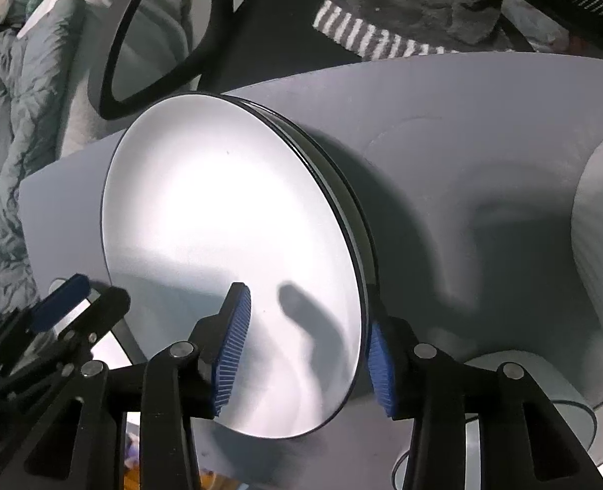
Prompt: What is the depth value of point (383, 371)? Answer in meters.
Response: Roughly 0.080 meters from the viewpoint.

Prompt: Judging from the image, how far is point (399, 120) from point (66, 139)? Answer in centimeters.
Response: They're about 80.3 centimeters apart.

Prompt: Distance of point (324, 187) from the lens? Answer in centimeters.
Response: Around 10.0 centimeters.

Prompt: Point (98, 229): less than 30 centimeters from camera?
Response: Yep.

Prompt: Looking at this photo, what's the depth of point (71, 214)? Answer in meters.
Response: 0.238 meters or so.

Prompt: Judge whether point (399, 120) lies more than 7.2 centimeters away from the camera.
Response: Yep.

